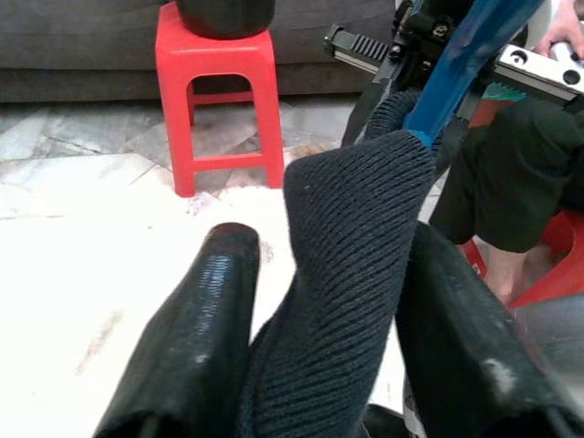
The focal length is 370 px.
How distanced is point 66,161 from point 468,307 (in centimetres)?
133.0

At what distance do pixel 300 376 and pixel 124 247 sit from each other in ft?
3.337

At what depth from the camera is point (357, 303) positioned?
0.064m

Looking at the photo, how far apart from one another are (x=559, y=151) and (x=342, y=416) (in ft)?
1.976

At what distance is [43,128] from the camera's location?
1232mm

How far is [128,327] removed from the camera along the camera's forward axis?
0.849 metres

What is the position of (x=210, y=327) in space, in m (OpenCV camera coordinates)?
(-0.014, 0.018, 0.063)

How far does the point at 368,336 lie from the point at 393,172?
31 mm

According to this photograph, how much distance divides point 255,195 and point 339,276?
106.5 cm

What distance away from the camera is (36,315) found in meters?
0.853

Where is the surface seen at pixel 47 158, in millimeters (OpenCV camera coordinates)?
(-776, -196, 1151)

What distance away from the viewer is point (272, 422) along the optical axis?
0.062 m

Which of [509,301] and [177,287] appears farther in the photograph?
[509,301]

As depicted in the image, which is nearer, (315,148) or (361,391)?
(361,391)

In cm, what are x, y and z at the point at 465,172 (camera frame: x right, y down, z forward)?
(30.7, -8.6, 66.2)

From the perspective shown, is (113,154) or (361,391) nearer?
(361,391)

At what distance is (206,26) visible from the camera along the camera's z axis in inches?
33.84

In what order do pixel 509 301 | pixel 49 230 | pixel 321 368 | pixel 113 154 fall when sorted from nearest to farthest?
pixel 321 368 < pixel 509 301 < pixel 49 230 < pixel 113 154

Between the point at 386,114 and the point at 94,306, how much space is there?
0.944 meters

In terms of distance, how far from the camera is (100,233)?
0.995 metres

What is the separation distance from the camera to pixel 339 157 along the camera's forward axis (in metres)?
0.075

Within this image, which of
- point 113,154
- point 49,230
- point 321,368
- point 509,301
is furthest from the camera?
point 113,154

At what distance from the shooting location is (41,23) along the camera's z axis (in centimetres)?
97.0
